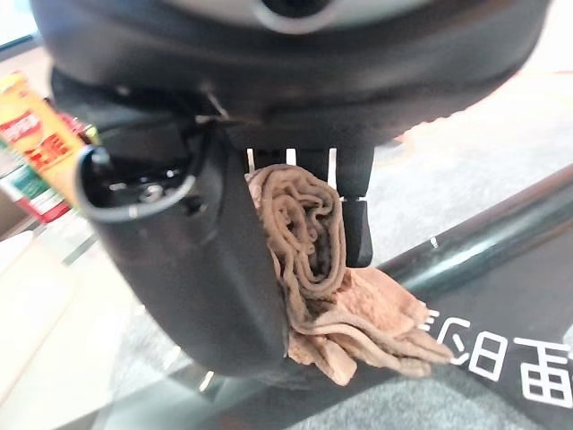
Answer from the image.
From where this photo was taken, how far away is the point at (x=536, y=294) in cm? 13.3 cm, roughly.
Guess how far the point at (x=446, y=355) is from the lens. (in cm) I'd estimate 10.9 cm.
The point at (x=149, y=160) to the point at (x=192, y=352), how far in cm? Best guess: 5.4 cm.
